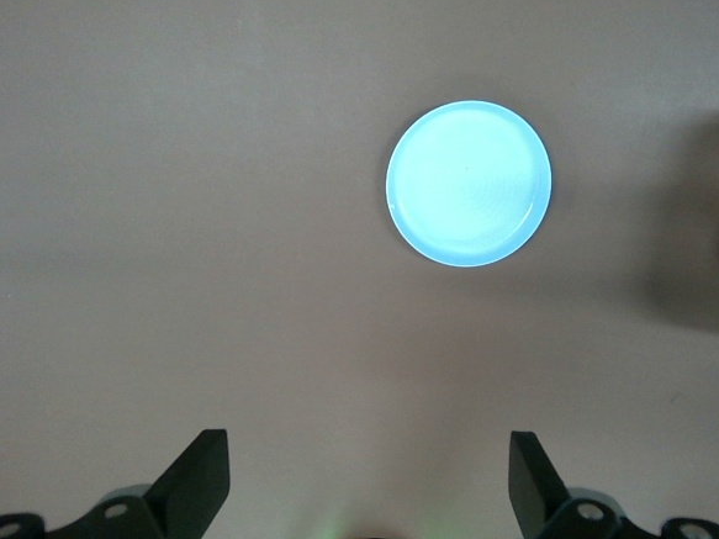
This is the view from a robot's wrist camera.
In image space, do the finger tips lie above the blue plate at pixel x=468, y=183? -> no
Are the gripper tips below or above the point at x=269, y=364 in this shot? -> below
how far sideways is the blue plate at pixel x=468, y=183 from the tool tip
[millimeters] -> right: 89
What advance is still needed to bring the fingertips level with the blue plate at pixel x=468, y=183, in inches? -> 15.7
